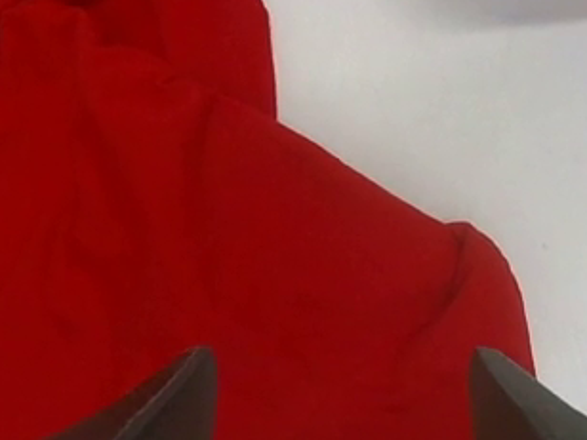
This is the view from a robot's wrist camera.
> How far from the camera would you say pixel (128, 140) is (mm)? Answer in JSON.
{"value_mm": 419}
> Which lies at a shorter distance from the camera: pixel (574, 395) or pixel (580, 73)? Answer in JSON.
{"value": "pixel (574, 395)"}
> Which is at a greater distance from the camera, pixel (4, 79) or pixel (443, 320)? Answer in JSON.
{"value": "pixel (4, 79)"}
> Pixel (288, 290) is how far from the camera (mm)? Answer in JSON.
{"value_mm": 391}
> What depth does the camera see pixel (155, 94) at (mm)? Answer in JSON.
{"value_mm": 420}
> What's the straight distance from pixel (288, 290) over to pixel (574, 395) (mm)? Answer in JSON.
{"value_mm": 159}
